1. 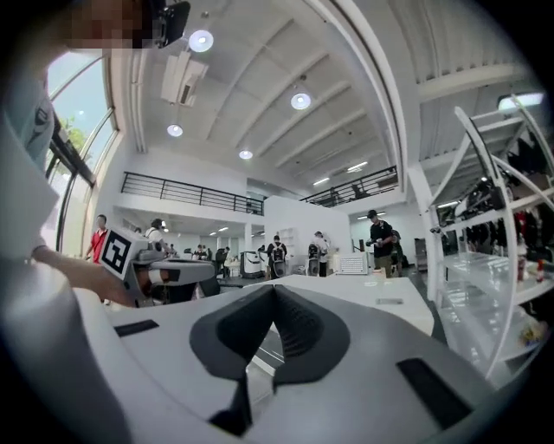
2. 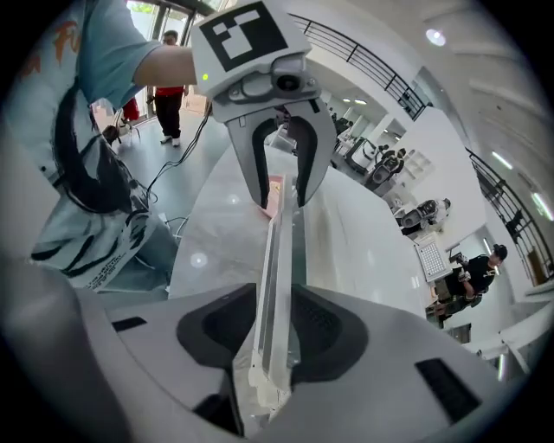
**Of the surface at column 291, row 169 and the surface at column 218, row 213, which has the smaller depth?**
The surface at column 218, row 213

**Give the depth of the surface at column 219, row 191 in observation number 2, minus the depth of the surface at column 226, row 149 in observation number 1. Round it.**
-5.1 m

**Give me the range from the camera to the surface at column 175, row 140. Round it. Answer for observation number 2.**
~1.4 m

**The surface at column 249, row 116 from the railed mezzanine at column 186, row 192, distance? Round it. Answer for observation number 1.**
~3.6 m

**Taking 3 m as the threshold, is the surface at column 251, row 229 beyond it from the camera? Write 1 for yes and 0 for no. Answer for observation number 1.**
1

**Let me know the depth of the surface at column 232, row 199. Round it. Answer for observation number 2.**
~0.4 m

